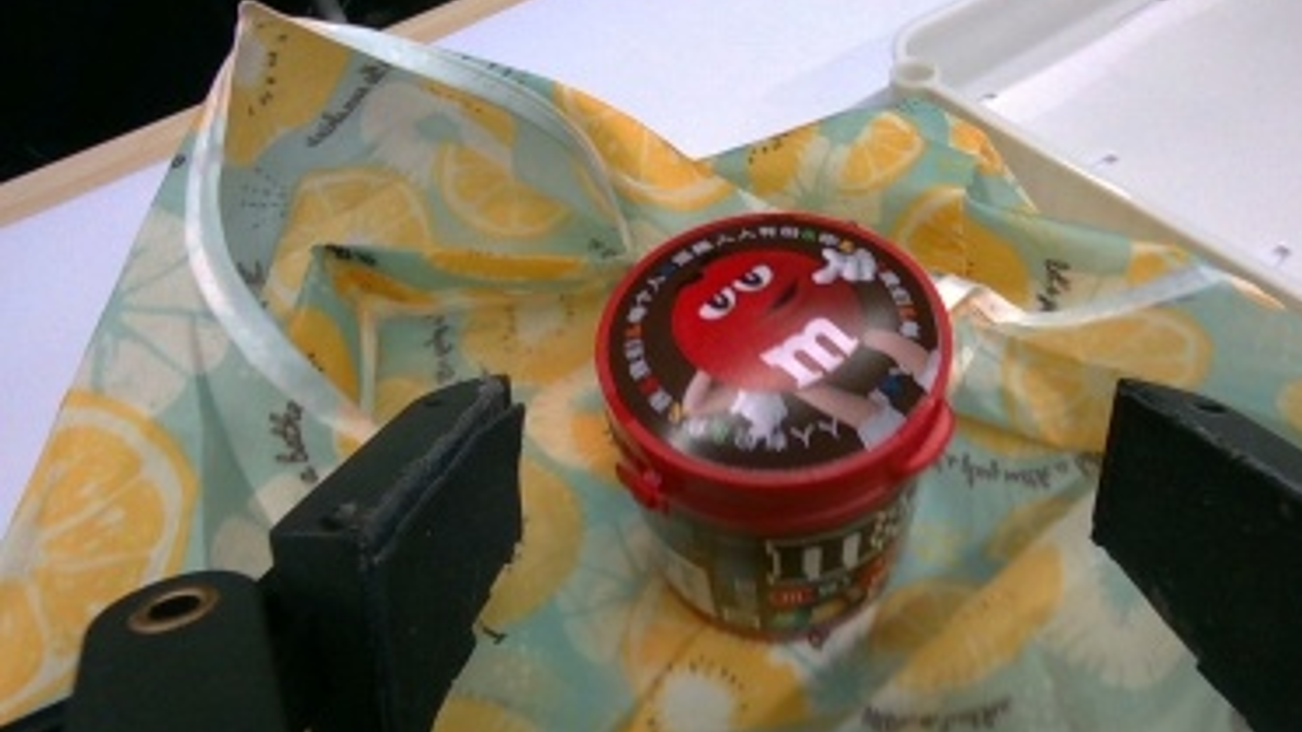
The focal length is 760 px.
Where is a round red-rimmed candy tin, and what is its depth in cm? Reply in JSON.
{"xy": [775, 334], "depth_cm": 13.5}
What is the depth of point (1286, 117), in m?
0.284
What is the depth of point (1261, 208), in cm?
25.5
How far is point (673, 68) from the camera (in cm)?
33.2
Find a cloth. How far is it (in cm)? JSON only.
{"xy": [414, 204], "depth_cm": 22.6}
